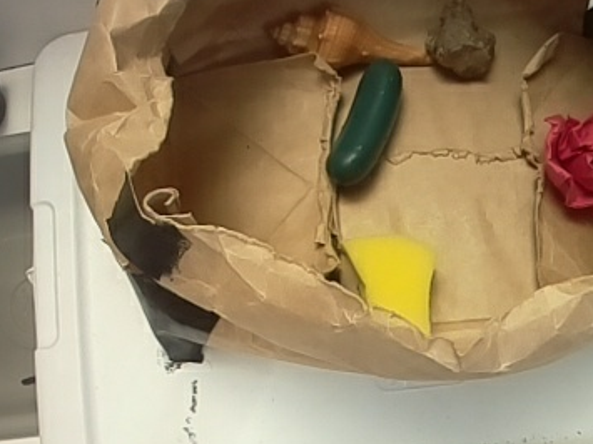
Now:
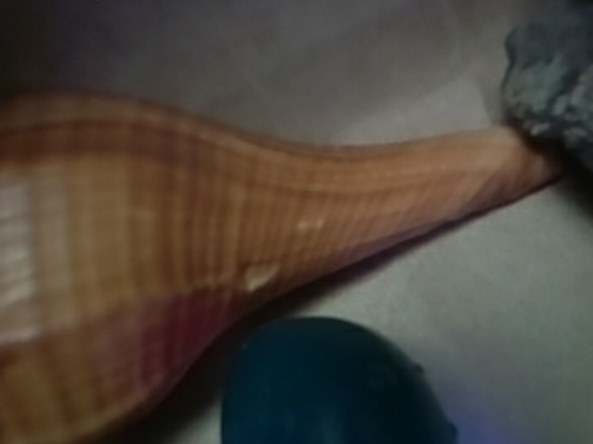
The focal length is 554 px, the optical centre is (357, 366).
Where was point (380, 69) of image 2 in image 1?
[404, 30]
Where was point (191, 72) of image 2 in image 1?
[367, 16]
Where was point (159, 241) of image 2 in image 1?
[353, 36]
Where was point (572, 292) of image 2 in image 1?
[425, 86]
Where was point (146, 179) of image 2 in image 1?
[355, 27]
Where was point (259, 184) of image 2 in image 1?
[372, 37]
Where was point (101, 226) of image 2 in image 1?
[347, 29]
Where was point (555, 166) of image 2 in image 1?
[432, 60]
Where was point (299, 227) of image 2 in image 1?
[375, 48]
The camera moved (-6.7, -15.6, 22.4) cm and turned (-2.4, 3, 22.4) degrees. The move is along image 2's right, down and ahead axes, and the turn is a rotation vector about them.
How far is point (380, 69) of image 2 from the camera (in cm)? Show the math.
Same point in image 1: (404, 30)
Lens distortion: too large to triangulate
Depth ~ 6.3 cm
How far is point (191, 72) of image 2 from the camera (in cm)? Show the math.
Same point in image 1: (367, 16)
Lens distortion: too large to triangulate
Depth ~ 5.7 cm
